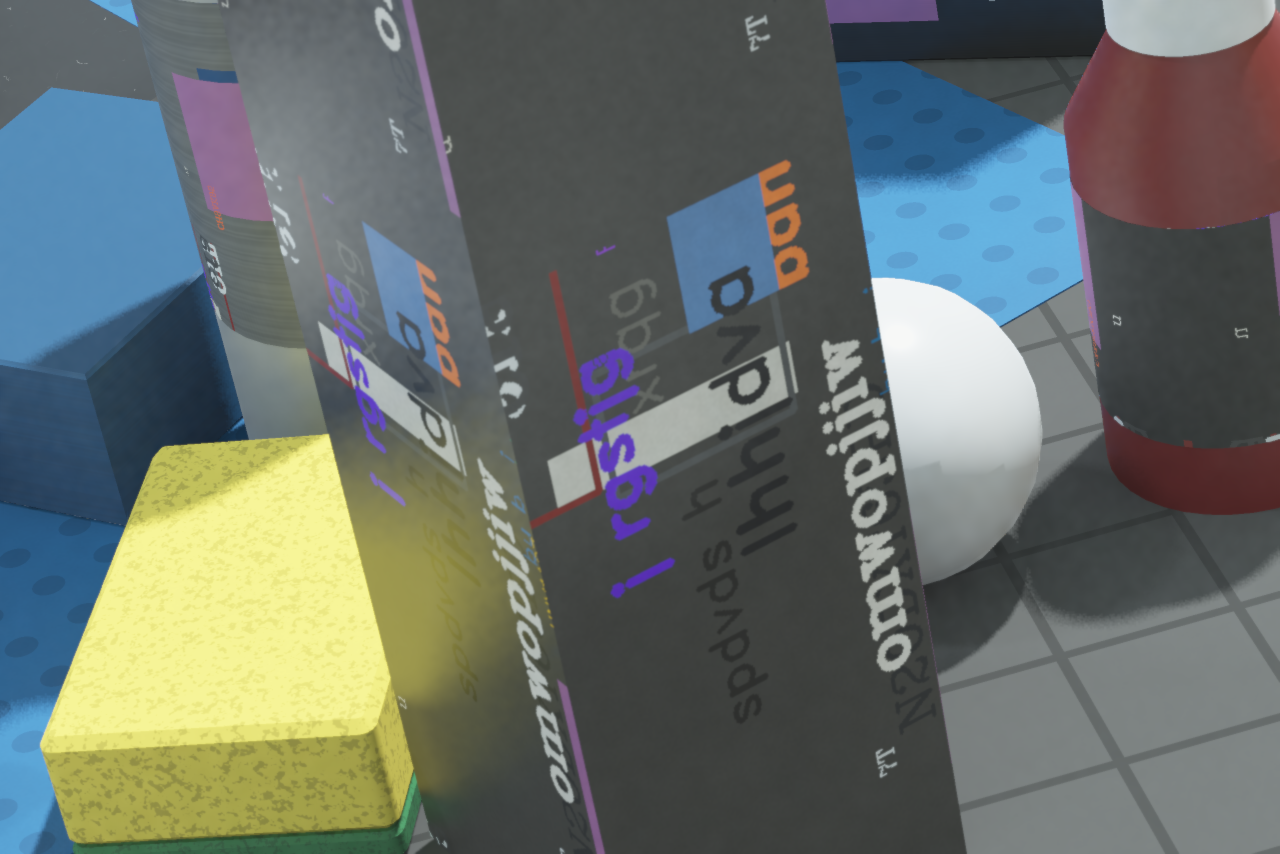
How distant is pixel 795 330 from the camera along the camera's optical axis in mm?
629

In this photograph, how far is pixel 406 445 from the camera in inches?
25.51

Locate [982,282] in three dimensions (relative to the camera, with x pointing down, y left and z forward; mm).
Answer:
(-30, -70, 847)

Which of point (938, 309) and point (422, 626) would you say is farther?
point (938, 309)

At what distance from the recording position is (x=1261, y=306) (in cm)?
74.0

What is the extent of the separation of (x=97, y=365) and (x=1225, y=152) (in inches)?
8.95

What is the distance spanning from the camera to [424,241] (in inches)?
23.76

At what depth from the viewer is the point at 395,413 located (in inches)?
25.44

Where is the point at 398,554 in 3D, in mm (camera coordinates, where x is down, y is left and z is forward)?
(21, 39, 674)

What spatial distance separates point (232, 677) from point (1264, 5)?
8.48 inches

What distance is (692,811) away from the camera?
65.7 cm

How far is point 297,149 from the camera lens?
2.077ft

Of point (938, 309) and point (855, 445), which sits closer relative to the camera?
point (855, 445)

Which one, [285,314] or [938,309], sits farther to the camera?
[285,314]

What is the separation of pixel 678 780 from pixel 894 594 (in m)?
0.05

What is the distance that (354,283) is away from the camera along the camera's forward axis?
0.64 meters

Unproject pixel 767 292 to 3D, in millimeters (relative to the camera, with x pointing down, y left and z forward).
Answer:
(-20, -19, 624)

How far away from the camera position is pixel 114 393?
32.02 inches

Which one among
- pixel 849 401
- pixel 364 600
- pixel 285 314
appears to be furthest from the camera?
pixel 285 314

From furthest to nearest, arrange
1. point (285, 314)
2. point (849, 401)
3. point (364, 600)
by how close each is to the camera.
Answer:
point (285, 314), point (364, 600), point (849, 401)

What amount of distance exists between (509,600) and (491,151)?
3.30 inches

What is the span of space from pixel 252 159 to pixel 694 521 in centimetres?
17.1

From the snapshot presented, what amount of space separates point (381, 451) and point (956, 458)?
4.70 inches
